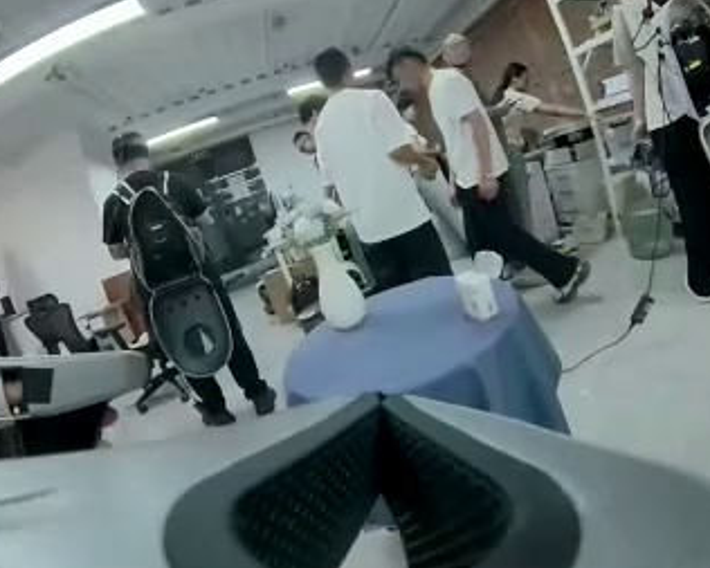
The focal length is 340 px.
Prompt: How far away from the viewer does the table at (428, 349) sit?
Response: 0.55m, roughly.

Prompt: Looking at this photo, what's the depth of pixel (158, 99)?
Response: It's about 3.41m away.

Prompt: Pixel (603, 315) closer than pixel (216, 86)?
Response: yes

Prompt: For pixel (340, 106) and pixel (129, 333), which is farther from the camera?
Response: Pixel (129, 333) is farther.

Prompt: From the camera, how far is pixel (389, 39)?
Response: Roughly 3.75m from the viewpoint.

Prompt: Give me the depth of pixel (650, 99).
Response: I'd say 0.92m.

